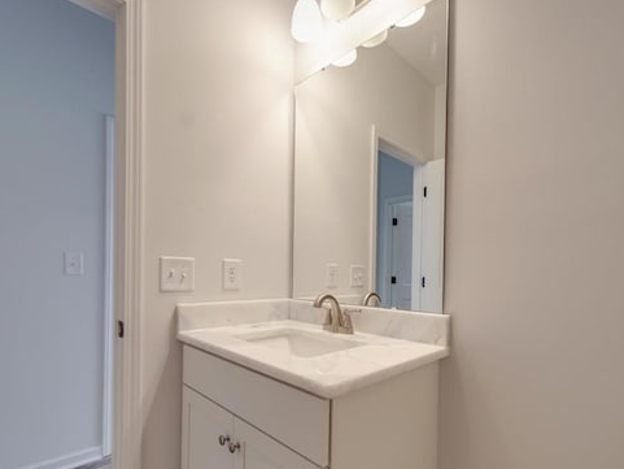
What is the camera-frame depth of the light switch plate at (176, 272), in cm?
121.4
